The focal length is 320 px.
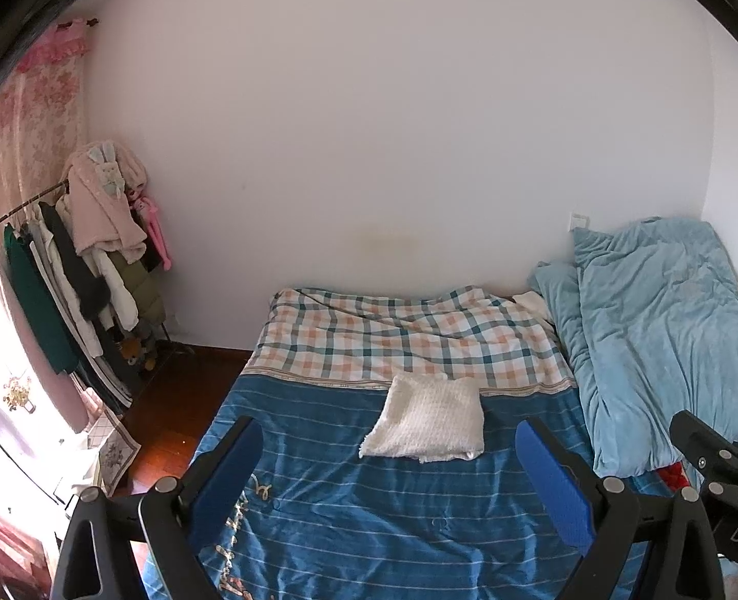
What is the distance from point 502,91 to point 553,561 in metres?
1.340

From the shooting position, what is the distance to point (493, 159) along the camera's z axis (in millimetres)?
972

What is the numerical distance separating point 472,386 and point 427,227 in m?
0.633

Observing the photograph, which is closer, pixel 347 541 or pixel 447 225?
pixel 347 541

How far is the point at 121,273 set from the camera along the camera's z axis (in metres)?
1.090

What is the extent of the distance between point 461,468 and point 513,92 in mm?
1164

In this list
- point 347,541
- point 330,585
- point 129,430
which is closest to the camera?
point 330,585

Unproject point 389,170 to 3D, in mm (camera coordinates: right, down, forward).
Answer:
(71, -474, 1079)

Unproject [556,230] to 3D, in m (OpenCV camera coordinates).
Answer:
(0.723, -0.287, 1.053)

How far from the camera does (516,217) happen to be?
3.510 feet

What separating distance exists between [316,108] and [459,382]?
1046 millimetres

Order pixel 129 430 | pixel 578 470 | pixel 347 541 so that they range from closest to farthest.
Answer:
1. pixel 578 470
2. pixel 347 541
3. pixel 129 430

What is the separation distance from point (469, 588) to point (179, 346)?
6.627 feet

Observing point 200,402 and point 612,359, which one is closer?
point 612,359

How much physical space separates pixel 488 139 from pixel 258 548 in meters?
1.377

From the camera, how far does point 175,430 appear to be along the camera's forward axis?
1.294 m

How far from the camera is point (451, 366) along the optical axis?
961mm

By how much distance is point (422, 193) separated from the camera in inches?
43.42

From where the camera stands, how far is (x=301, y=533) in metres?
0.562

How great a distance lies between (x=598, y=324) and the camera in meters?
0.826

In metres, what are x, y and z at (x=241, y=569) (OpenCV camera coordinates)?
(-0.301, 0.594, 0.467)

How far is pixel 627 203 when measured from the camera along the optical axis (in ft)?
2.939

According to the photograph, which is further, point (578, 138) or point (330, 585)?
point (578, 138)
